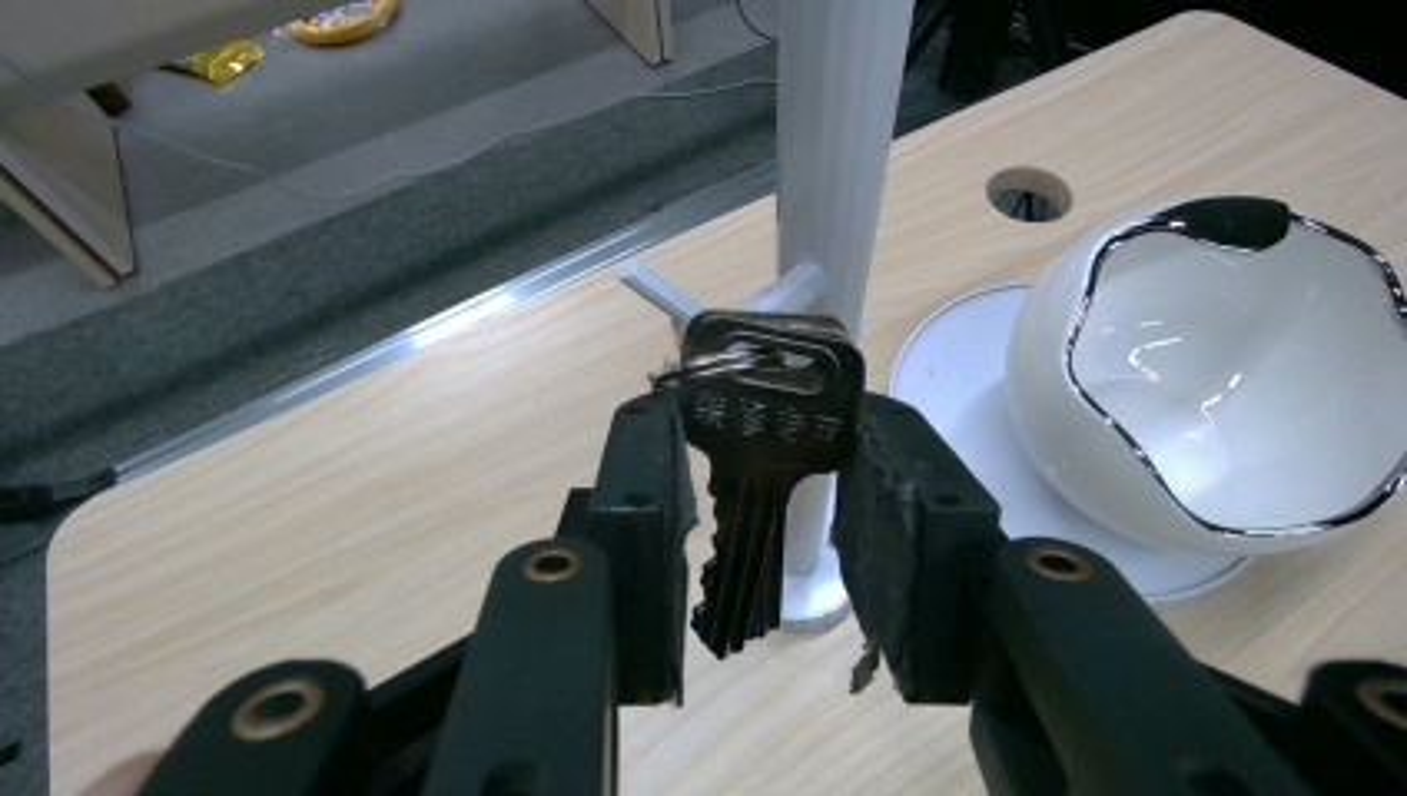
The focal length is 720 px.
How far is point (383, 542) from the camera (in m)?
0.324
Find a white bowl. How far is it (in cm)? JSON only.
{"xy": [1209, 389], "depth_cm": 30.9}
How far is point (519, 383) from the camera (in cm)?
36.9
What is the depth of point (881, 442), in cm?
9.1
